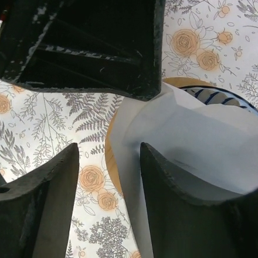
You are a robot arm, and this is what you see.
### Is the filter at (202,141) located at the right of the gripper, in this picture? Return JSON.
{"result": true}

